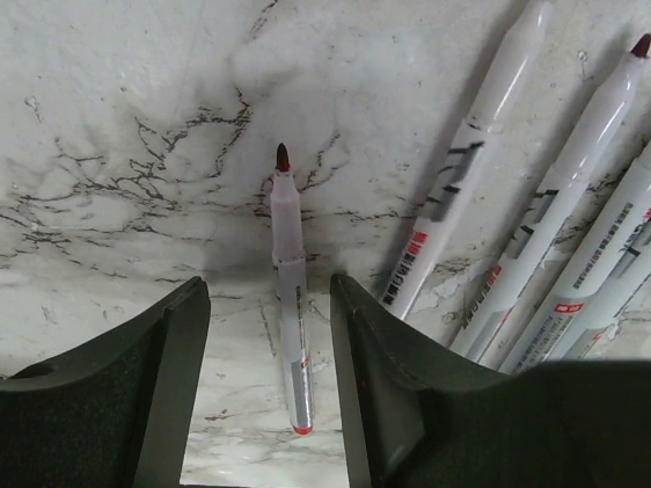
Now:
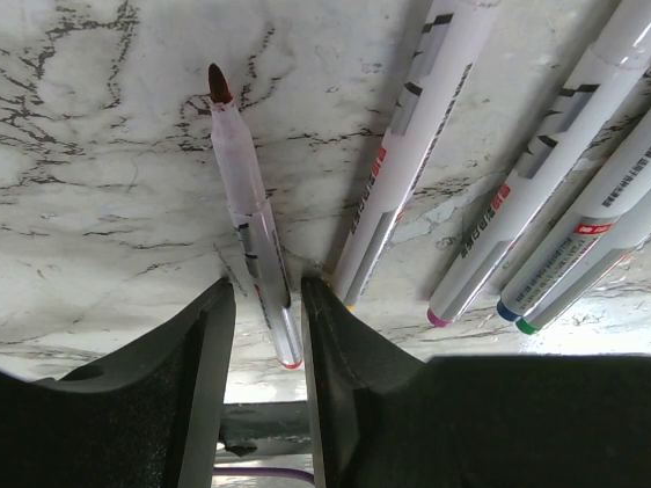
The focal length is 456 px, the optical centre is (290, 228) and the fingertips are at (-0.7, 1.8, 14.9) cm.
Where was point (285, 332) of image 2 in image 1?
[303, 388]
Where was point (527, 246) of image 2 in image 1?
[518, 327]
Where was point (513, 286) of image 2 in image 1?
[508, 364]
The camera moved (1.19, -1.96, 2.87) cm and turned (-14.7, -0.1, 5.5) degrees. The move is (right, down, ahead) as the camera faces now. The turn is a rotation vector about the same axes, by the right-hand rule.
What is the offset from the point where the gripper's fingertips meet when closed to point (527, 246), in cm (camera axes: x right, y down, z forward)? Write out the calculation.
In image 1: (518, 327)
Lens distortion: small
With the camera's turn undone = (518, 327) rotated by (14.7, 0.1, -5.5) degrees = (518, 187)
Shift in y = 187 - 246 = -59 px
Pixels from centre = 187 - 228 = -41 px
Depth = (focal length * move down - pixels from centre * move ahead) / shift = (456 * (-1.96) - (-41) * 2.87) / (-59) = (-893.76 - (-117.67)) / (-59) = -776.09 / (-59) = 13.2 cm
Right of the camera = (x - centre x) * depth / focal length = (527 - 290) * 13.2 / 456 = 6.9 cm
Down from the camera = (y - centre y) * depth / focal length = (246 - 228) * 13.2 / 456 = 0.5 cm
From the fingertips = (right, down, depth) - fingertips = (6.9, 0.5, 13.2) - (-0.7, 1.8, 14.9) = (7.6, -1.3, -1.7) cm
Would the fingertips close on that exact spot? no
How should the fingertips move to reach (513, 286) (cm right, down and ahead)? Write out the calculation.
In image 1: (508, 364)
Lens distortion: small
With the camera's turn undone = (508, 364) rotated by (14.7, 0.1, -5.5) degrees = (507, 223)
Shift in y = 223 - 286 = -63 px
Pixels from centre = 223 - 228 = -5 px
Depth = (focal length * move down - pixels from centre * move ahead) / shift = (456 * (-1.96) - (-5) * 2.87) / (-63) = (-893.76 - (-14.35)) / (-63) = -879.41 / (-63) = 14.0 cm
Right of the camera = (x - centre x) * depth / focal length = (513 - 290) * 14.0 / 456 = 6.8 cm
Down from the camera = (y - centre y) * depth / focal length = (286 - 228) * 14.0 / 456 = 1.8 cm
From the fingertips = (right, down, depth) - fingertips = (6.8, 1.8, 14.0) - (-0.7, 1.8, 14.9) = (7.5, 0.0, -0.9) cm
Would the fingertips close on that exact spot? no
